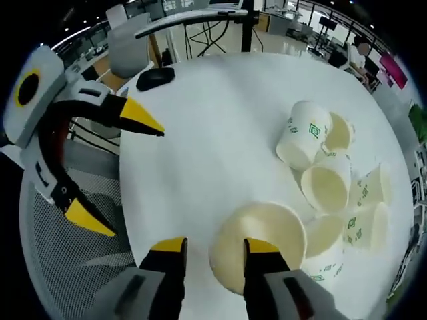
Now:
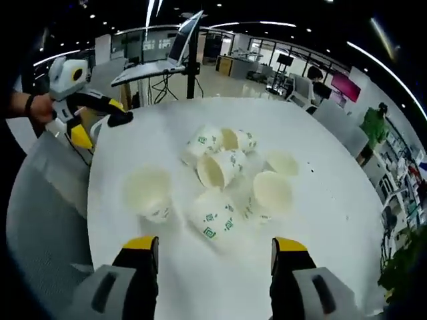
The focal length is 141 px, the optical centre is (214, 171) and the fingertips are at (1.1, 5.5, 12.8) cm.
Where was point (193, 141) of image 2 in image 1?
[302, 130]
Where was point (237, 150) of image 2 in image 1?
[348, 153]
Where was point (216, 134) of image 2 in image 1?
[327, 123]
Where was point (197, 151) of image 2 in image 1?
[308, 147]
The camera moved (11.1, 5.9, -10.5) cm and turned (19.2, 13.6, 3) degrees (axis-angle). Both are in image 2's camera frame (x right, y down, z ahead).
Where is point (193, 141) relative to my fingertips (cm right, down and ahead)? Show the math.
Match in image 1: (302, 130)
Lens distortion: too large to triangulate
Depth by eye ~ 27.6 cm
Right of the camera = (x - centre x) * depth / focal length = (193 - 214) * 27.6 / 141 = -4.1 cm
Down from the camera = (y - centre y) * depth / focal length = (141 - 171) * 27.6 / 141 = -5.9 cm
From the fingertips = (right, down, depth) - fingertips = (-4.1, -5.9, 27.6) - (1.1, 5.5, 12.8) = (-5.2, -11.4, 14.8) cm
Between the fingers? no
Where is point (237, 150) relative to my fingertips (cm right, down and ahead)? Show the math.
Match in image 1: (348, 153)
Lens distortion: too large to triangulate
Depth by eye ~ 28.7 cm
Right of the camera ~ 4.9 cm
Down from the camera ~ -4.4 cm
From the fingertips = (right, down, depth) - fingertips = (4.9, -4.4, 28.7) - (1.1, 5.5, 12.8) = (3.8, -9.9, 15.9) cm
Between the fingers? no
